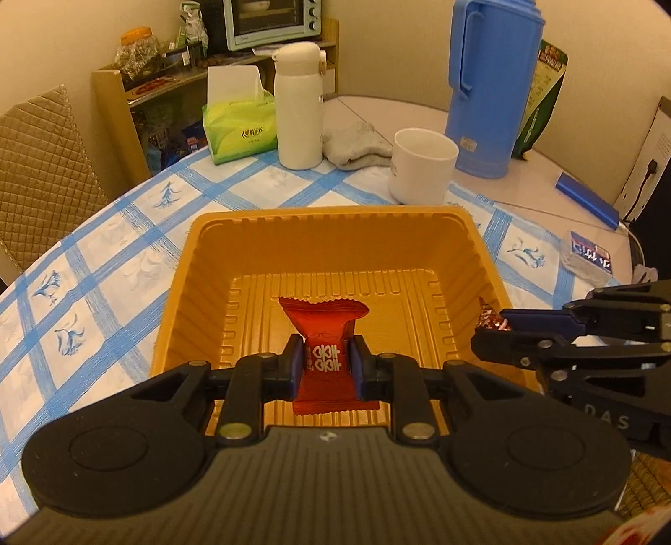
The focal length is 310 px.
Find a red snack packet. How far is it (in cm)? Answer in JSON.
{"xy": [323, 336], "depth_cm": 14.4}
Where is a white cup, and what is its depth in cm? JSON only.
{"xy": [422, 166], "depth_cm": 34.0}
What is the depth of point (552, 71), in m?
0.371
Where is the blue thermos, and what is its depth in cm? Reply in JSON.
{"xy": [491, 84], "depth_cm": 35.8}
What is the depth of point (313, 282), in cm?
31.7
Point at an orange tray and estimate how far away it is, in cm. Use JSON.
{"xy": [185, 268], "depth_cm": 24.5}
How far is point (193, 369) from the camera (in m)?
0.088
